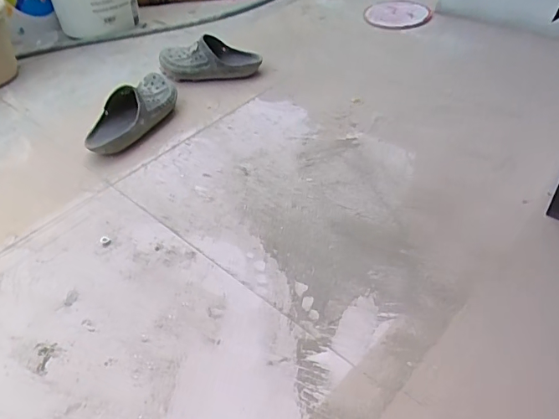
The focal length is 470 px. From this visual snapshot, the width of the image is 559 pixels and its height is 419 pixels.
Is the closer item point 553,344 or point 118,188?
point 553,344

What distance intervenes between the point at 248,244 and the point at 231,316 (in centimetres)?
12.5

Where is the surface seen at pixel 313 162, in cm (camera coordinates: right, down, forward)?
(6.0, -8.4, 82.9)

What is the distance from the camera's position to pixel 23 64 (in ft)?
4.591

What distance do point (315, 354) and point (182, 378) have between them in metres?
0.163

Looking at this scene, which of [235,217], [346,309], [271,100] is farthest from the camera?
[271,100]

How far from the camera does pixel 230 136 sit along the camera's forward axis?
0.922 meters

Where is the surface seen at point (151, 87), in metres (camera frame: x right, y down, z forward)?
(-0.263, -0.251, 0.963)

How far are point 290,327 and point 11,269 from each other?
0.441 meters

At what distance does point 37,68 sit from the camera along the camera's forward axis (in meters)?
1.395

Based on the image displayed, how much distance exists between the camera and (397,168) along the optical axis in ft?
2.624

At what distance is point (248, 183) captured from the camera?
805 mm

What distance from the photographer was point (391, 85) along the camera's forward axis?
94.6cm

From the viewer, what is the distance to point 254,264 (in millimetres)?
673

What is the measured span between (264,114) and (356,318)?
0.494m

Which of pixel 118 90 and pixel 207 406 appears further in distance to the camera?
pixel 118 90

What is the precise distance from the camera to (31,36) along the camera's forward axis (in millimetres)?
1565

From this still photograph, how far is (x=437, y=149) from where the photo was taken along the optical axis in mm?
874

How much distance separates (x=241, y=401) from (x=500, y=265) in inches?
15.55

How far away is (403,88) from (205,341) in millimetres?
659

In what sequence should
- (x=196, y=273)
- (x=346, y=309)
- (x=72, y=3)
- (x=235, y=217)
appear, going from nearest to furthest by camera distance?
1. (x=346, y=309)
2. (x=196, y=273)
3. (x=235, y=217)
4. (x=72, y=3)

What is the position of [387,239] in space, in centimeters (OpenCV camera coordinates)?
(15.9, 4.4, 68.6)
